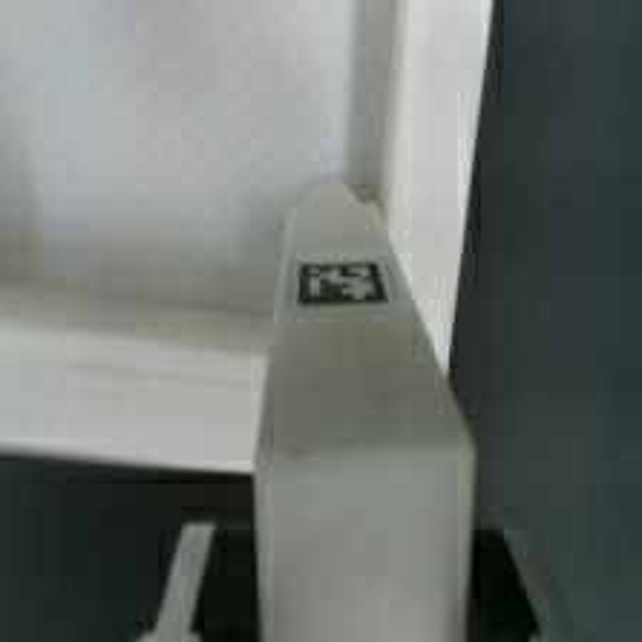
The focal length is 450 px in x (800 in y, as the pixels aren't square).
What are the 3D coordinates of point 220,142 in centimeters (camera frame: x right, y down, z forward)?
(-4.0, -4.0, 18.3)

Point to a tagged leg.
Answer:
(349, 404)

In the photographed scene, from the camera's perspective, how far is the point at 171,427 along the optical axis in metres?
0.18

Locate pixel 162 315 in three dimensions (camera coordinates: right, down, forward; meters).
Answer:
(-0.064, -0.001, 0.186)

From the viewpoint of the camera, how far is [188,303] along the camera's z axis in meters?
0.19

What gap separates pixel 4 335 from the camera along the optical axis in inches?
6.66

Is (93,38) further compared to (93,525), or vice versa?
(93,525)

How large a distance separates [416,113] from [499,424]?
9.9cm

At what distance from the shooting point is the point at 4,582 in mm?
218

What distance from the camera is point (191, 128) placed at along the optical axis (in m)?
0.18

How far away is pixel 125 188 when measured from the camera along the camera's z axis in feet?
0.61

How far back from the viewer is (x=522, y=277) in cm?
19.7

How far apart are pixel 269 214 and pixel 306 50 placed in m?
0.04

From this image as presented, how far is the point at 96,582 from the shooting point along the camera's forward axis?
0.22 meters

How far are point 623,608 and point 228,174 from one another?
0.755 feet

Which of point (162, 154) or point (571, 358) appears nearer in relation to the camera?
point (162, 154)

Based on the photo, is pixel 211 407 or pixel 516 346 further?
pixel 516 346

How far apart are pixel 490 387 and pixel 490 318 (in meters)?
0.02
